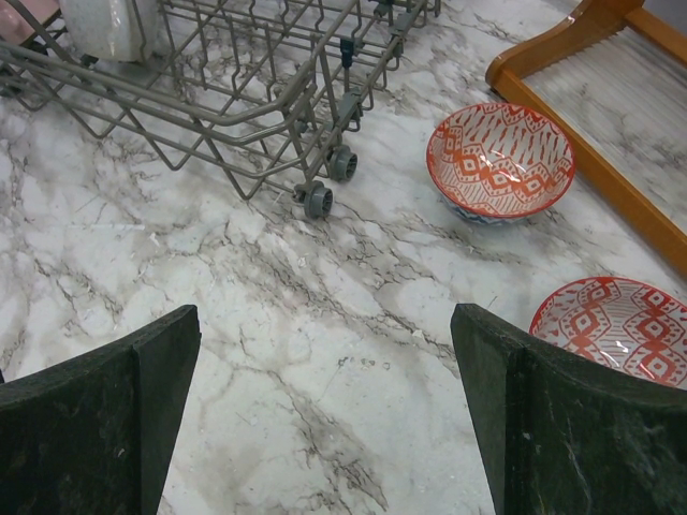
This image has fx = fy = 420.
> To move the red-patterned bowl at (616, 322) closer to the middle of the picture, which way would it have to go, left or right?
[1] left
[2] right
[1] left
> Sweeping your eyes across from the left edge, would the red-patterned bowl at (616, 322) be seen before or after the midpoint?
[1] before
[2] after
[2] after
